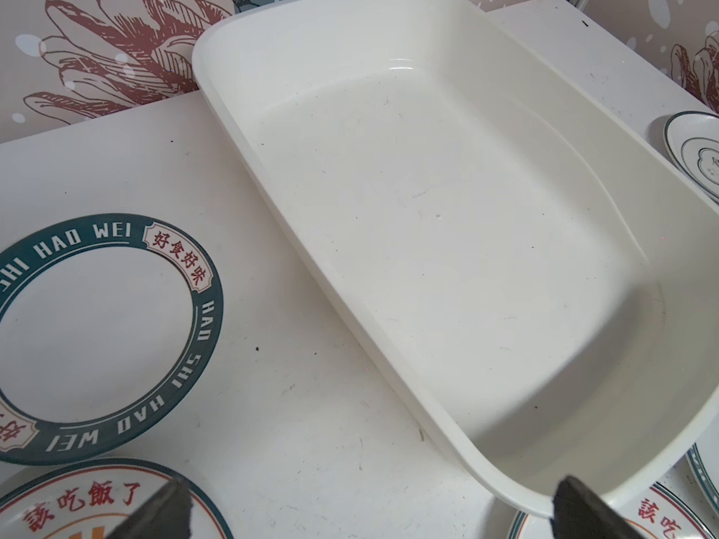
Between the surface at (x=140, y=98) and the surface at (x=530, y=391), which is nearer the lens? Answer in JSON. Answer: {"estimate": "surface at (x=530, y=391)"}
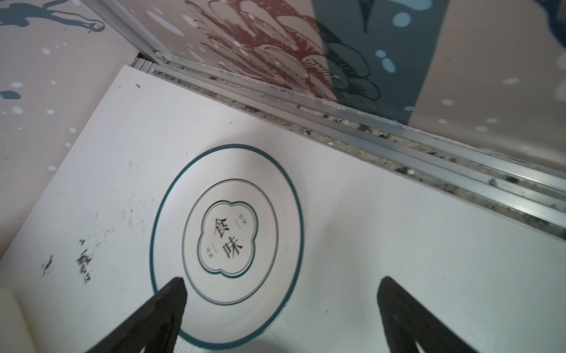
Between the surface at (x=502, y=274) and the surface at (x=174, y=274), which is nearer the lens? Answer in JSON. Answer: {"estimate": "surface at (x=502, y=274)"}
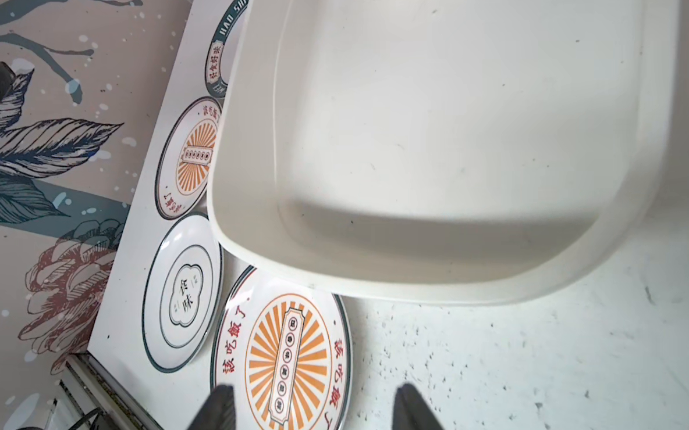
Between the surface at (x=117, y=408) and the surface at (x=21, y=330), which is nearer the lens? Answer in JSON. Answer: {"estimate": "surface at (x=117, y=408)"}
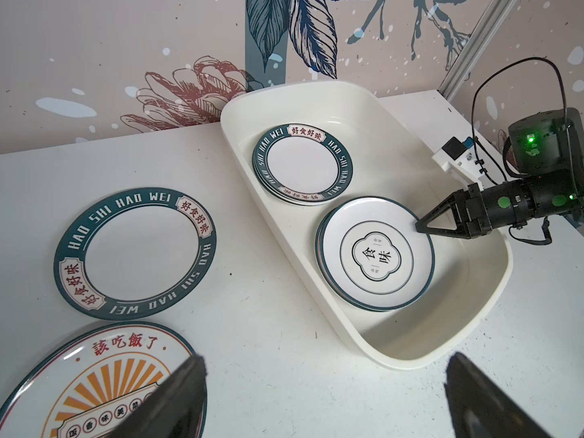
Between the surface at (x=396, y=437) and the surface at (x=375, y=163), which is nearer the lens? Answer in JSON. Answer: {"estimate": "surface at (x=396, y=437)"}
